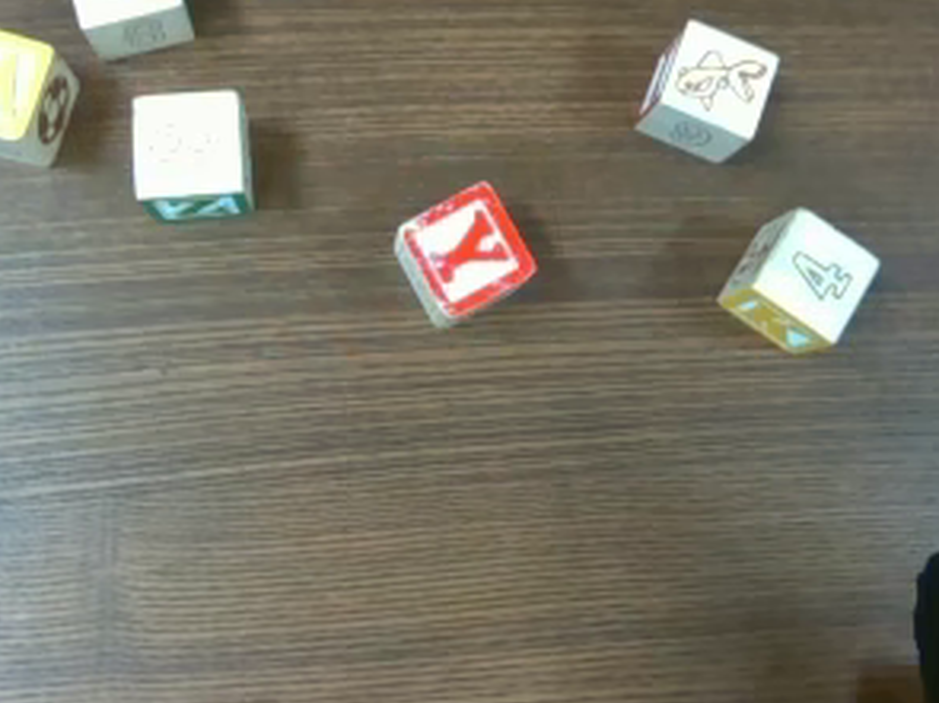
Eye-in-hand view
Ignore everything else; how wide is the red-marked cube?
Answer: 3.4cm.
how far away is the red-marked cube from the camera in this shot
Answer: 29.1cm.
